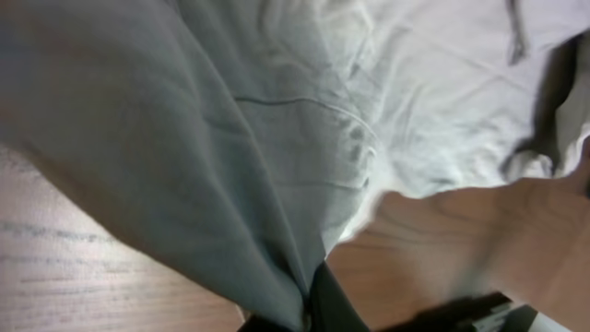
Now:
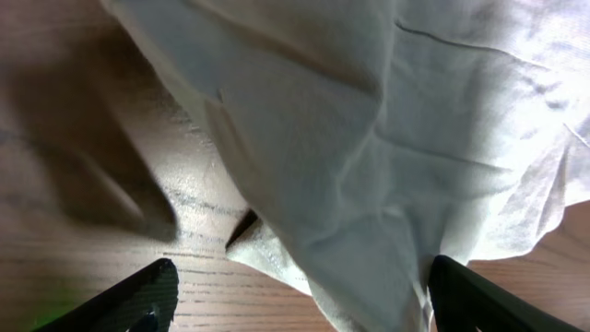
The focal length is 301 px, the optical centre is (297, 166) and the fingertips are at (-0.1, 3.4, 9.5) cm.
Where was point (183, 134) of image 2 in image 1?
[28, 181]
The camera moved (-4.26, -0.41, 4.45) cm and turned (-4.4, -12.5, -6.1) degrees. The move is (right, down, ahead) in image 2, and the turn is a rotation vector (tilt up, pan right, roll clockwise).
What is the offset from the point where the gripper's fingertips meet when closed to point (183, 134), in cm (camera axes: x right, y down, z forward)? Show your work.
In image 1: (28, 181)
Lens distortion: too large to triangulate
Depth by eye ≈ 8.8 cm
Right of the camera = (x - centre x) · depth / focal length = (183 - 297) · 8.8 / 301 = -3.3 cm
Down from the camera = (y - centre y) · depth / focal length = (134 - 166) · 8.8 / 301 = -0.9 cm
From the fingertips = (right, down, depth) - fingertips = (-3.3, -0.9, 8.8) - (-0.1, 3.4, 9.5) = (-3.2, -4.3, -0.7) cm
Is that point where the fingertips would close? no
